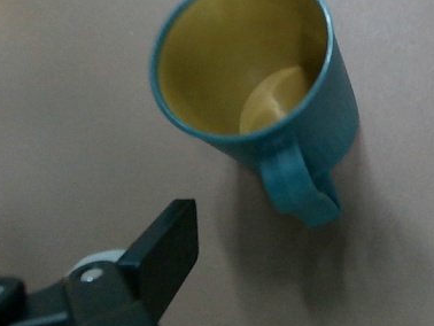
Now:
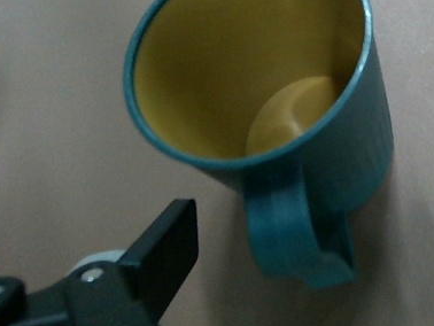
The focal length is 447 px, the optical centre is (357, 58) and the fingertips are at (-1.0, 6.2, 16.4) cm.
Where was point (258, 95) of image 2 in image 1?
[246, 86]
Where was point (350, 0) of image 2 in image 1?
[313, 8]
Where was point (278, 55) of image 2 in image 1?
[259, 53]
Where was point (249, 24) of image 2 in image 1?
[236, 33]
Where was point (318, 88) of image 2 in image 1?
[292, 77]
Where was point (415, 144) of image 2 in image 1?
[375, 111]
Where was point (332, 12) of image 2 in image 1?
[299, 17]
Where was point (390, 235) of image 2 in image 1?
[365, 182]
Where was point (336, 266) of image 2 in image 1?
[328, 204]
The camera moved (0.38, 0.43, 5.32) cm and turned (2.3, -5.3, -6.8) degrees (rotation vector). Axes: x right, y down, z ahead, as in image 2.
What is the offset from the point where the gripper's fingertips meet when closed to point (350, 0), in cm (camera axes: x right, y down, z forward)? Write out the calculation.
Match in image 1: (313, 8)
Lens distortion: small
Without the rotation = (313, 8) rotated by (-2.3, 5.3, 6.8) degrees = (360, 24)
Shift in y = 24 - 0 = 24 px
Pixels from centre = 24 - 58 = -34 px
Depth = (focal length * move down - pixels from centre * move ahead) / shift = (447 * 0.43 - (-34) * 5.32) / 24 = (192.21 - (-180.88)) / 24 = 373.09 / 24 = 15.5 cm
Right of the camera = (x - centre x) * depth / focal length = (350 - 357) * 15.5 / 447 = -0.2 cm
Down from the camera = (y - centre y) * depth / focal length = (0 - 58) * 15.5 / 447 = -2.0 cm
From the fingertips = (right, down, depth) - fingertips = (-0.2, -2.0, 15.5) - (-1.0, 6.2, 16.4) = (0.8, -8.2, -0.9) cm
Between the fingers? no
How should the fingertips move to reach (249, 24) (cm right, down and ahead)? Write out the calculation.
Match in image 1: (236, 33)
Lens distortion: small
Without the rotation = (236, 33) rotated by (-2.3, 5.3, 6.8) degrees = (282, 40)
Shift in x = 282 - 249 = 33 px
Pixels from centre = 282 - 357 = -75 px
Depth = (focal length * move right - pixels from centre * move ahead) / shift = (447 * 0.38 - (-75) * 5.32) / 33 = (169.86 - (-399)) / 33 = 568.86 / 33 = 17.2 cm
Right of the camera = (x - centre x) * depth / focal length = (249 - 357) * 17.2 / 447 = -4.2 cm
Down from the camera = (y - centre y) * depth / focal length = (24 - 58) * 17.2 / 447 = -1.3 cm
From the fingertips = (right, down, depth) - fingertips = (-4.2, -1.3, 17.2) - (-1.0, 6.2, 16.4) = (-3.2, -7.5, 0.8) cm
Between the fingers? no
